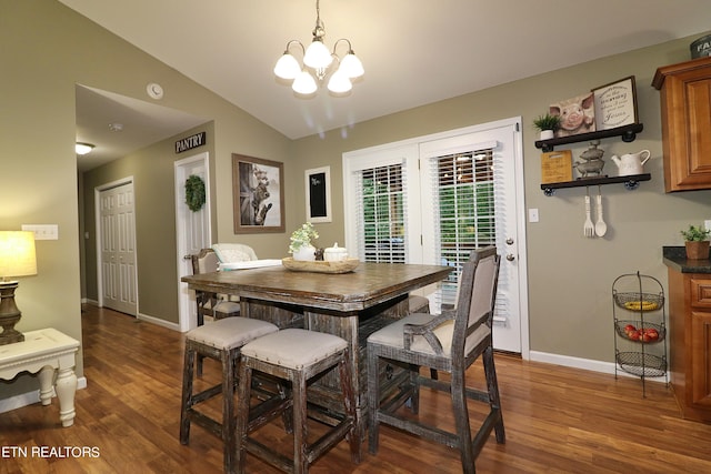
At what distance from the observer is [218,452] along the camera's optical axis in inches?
73.1

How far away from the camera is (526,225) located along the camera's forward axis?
2.98 m

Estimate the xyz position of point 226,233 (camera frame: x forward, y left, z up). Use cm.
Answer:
(380, 140, 4)

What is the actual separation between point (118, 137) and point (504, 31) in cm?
423

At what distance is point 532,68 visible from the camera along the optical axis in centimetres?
283

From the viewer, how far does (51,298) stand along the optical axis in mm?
2613

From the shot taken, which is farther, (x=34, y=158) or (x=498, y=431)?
(x=34, y=158)

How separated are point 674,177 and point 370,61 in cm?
234

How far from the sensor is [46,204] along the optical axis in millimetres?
2598

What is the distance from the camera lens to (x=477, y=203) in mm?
3193

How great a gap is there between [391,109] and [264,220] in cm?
193

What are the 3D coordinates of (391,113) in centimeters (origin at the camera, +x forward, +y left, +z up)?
(371, -38, 130)

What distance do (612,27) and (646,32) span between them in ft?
0.79

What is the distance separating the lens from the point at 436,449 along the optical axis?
6.00 ft

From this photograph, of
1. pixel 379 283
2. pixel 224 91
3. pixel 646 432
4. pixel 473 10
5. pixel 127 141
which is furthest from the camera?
pixel 127 141

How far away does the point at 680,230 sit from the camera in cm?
240

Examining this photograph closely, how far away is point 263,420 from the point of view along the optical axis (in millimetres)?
1661

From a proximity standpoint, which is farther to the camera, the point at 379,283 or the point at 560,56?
the point at 560,56

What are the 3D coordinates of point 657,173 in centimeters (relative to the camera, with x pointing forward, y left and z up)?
(247, -211, 44)

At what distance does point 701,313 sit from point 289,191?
3919mm

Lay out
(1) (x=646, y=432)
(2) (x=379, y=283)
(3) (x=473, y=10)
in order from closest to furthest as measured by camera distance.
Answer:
(2) (x=379, y=283) → (1) (x=646, y=432) → (3) (x=473, y=10)

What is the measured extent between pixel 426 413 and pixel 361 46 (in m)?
2.74

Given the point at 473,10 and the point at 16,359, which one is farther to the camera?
the point at 473,10
